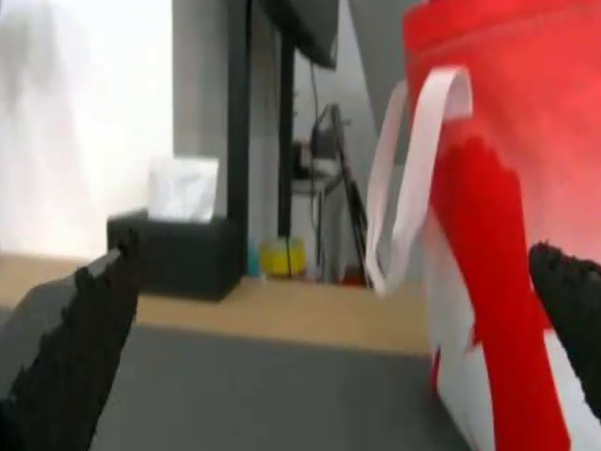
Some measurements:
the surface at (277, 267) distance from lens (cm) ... 112.9
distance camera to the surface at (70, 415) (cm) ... 8.4
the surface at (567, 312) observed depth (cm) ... 10.4
